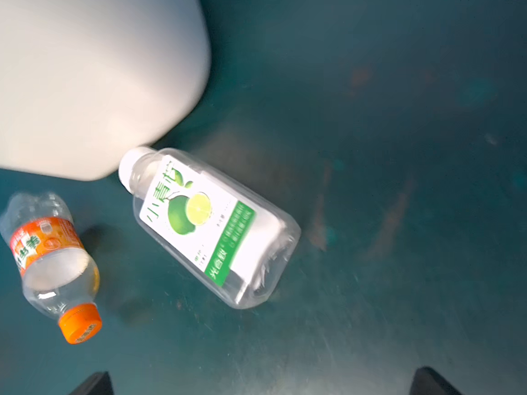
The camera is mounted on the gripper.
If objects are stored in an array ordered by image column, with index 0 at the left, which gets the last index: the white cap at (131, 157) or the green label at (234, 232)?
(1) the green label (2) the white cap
1

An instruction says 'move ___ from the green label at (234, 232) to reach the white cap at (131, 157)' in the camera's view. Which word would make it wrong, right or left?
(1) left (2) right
2

